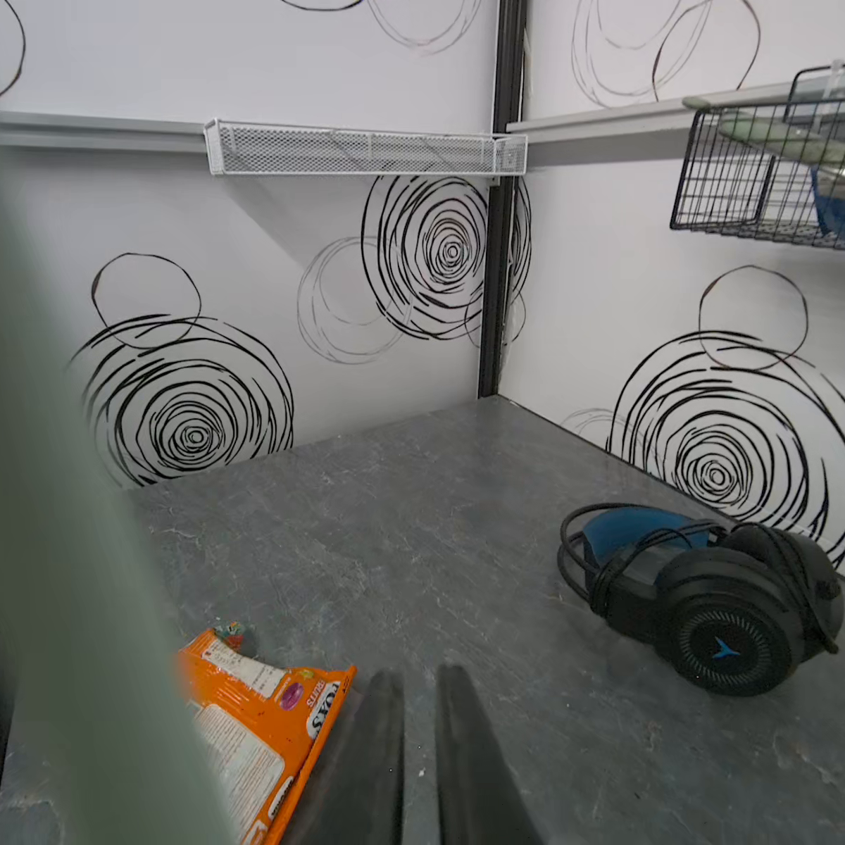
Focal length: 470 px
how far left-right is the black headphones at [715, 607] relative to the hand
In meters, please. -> It's 0.22 meters right.
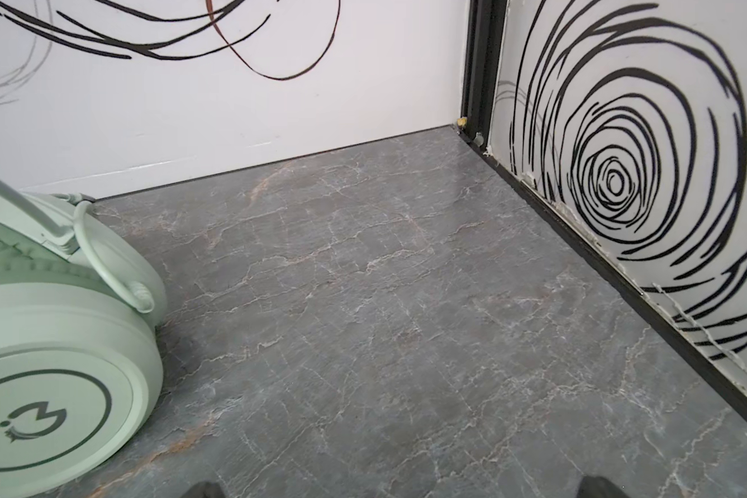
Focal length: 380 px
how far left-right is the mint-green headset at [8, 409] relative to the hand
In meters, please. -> It's 0.16 meters left.
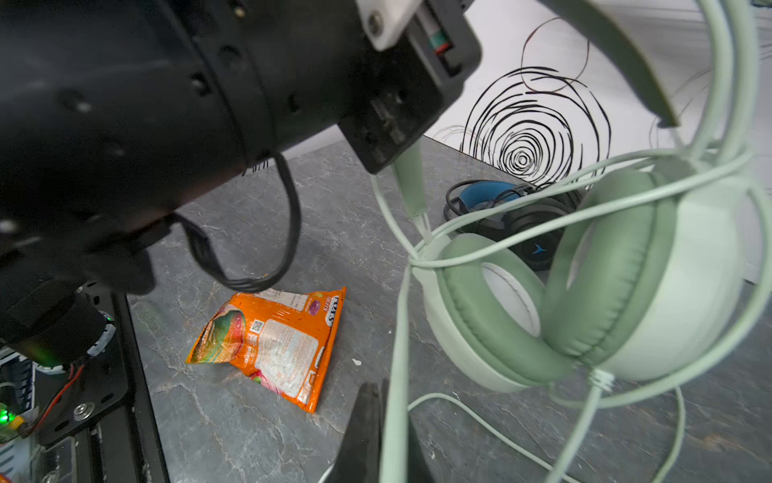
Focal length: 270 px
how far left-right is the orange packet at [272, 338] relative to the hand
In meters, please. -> It's 0.11 meters left.
